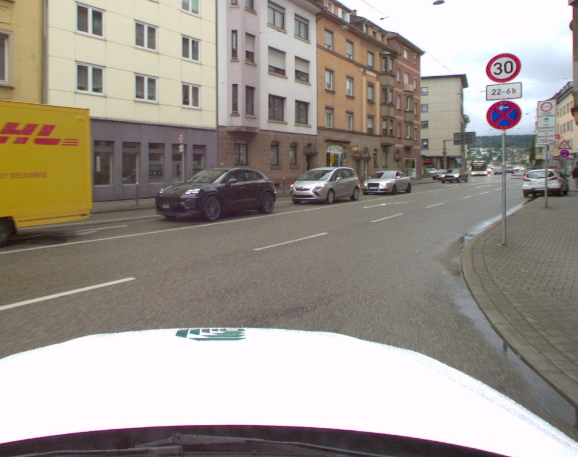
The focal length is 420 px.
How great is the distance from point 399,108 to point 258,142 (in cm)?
2825

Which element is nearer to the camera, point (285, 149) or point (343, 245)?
point (343, 245)

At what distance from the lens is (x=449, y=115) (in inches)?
3180

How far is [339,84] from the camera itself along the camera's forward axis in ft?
124

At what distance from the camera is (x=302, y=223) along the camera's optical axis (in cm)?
1256

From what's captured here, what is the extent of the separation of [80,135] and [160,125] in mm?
12483

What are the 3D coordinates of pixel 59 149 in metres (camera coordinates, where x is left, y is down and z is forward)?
(4.81, -1.58, 8.09)

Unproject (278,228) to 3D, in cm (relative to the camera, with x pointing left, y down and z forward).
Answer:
(32, -1, 1129)

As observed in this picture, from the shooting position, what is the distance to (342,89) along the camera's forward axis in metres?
38.2

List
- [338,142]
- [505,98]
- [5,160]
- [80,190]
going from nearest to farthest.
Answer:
[5,160] → [80,190] → [505,98] → [338,142]

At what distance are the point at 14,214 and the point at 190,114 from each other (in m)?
15.9

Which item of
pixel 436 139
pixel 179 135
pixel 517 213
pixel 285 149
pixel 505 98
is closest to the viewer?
pixel 505 98

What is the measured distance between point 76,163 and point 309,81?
27310 mm

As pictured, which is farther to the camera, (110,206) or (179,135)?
(179,135)

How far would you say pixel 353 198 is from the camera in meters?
22.8

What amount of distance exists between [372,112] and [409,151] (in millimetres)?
12123

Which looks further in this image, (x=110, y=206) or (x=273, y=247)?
(x=110, y=206)

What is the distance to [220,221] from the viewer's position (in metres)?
12.5

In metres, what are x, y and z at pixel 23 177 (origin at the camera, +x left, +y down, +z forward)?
(5.22, -0.92, 7.49)

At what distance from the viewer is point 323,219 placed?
44.3 ft

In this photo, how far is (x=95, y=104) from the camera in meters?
17.1

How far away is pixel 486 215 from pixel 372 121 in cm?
3076

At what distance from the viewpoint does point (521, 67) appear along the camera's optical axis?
906 cm
